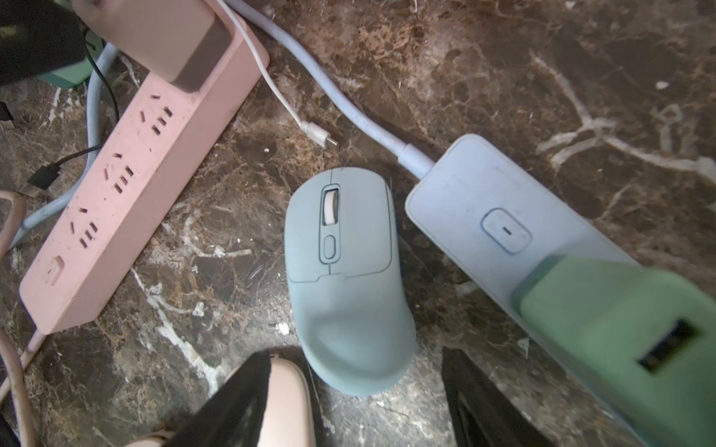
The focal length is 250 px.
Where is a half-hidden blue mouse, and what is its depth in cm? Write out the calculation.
Pixel: (351, 312)
Edges: (289, 292), (400, 273)
Apparent size = √((400 - 289)² + (292 - 273)²) = 113 px
True size ≈ 5.2 cm
Depth = focal length × true size / apparent size = 250 × 5.2 / 113 = 11.5 cm
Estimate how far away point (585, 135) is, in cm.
12.1
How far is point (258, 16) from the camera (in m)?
0.164
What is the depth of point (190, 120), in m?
0.144
